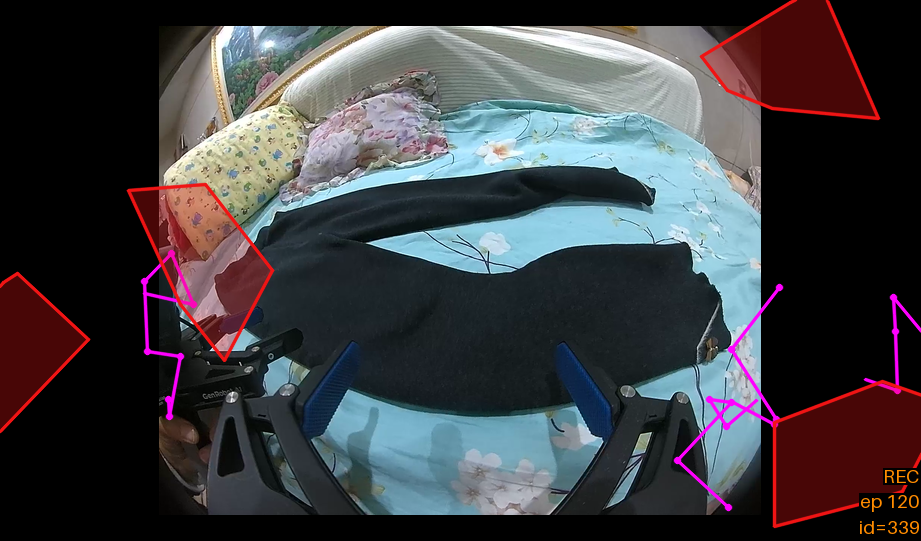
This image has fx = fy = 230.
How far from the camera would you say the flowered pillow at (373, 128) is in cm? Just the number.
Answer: 43.9
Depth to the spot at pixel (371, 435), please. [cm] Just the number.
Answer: 11.0
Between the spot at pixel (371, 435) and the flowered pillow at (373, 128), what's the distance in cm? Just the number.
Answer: 57.0
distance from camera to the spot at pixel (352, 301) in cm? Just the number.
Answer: 19.4
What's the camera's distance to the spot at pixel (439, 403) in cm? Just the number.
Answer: 12.2
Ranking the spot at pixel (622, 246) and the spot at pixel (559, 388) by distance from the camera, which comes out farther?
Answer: spot at pixel (622, 246)
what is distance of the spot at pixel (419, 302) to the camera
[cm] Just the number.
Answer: 18.1
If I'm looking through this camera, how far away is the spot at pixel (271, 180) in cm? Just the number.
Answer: 45.2
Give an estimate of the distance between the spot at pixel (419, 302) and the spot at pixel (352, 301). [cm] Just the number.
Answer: 6.6
